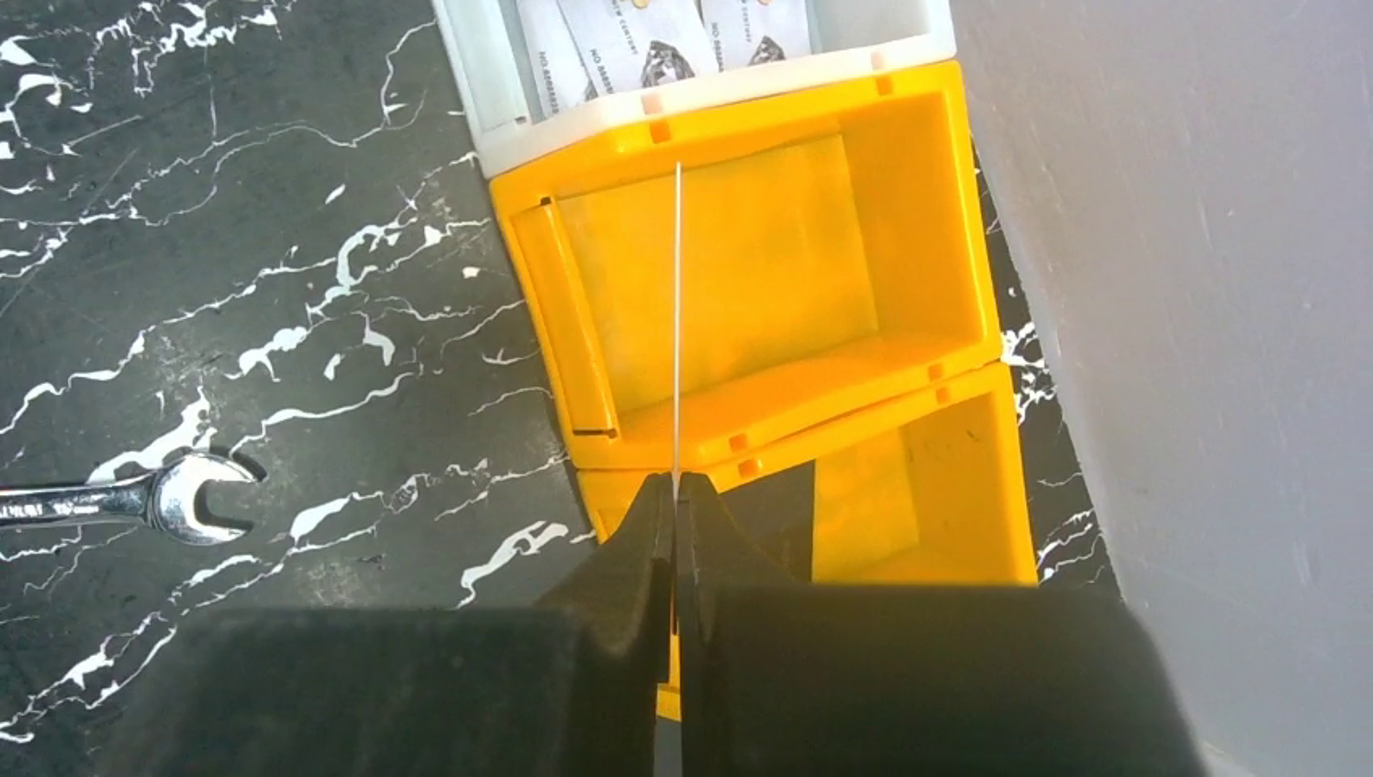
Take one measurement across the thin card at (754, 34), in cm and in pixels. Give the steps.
True span ≈ 4.6 cm
Edge pixels: (709, 34), (808, 34)
Span in the image = 808 − 709 = 99 px
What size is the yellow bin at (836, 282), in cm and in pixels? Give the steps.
True span ≈ 18.2 cm
Edge pixels: (538, 333), (978, 207)
Span in the image = √((978 − 538)² + (333 − 207)²) = 458 px
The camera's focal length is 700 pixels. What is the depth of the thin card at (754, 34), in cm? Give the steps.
Distance from the camera = focal length × true span / span in the image = 700 × 4.6 / 99 = 32.5 cm
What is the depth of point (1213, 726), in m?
0.43
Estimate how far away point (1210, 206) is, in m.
0.28
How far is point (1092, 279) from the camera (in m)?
0.35
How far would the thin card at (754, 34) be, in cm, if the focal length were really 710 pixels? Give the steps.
Distance from the camera = focal length × true span / span in the image = 710 × 4.6 / 99 = 33.0 cm
